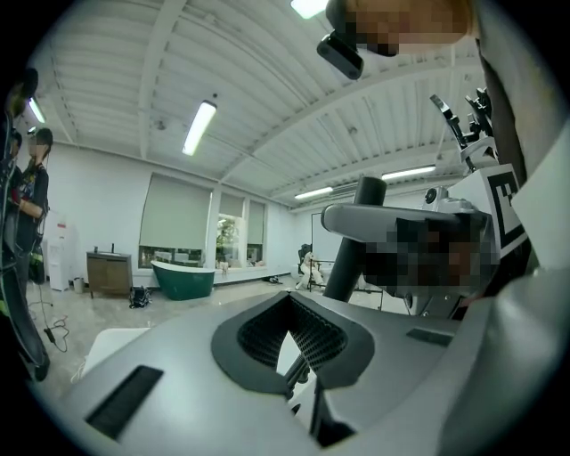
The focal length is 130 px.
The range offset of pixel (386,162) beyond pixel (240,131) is 0.30 m.
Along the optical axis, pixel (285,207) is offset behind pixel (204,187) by 2.11 m.
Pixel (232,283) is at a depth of 3.37 m.
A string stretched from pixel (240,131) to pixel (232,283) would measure 3.57 m.
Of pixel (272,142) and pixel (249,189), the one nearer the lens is pixel (272,142).
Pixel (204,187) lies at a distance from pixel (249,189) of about 1.29 m.
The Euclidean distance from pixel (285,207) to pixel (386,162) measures 3.73 m.
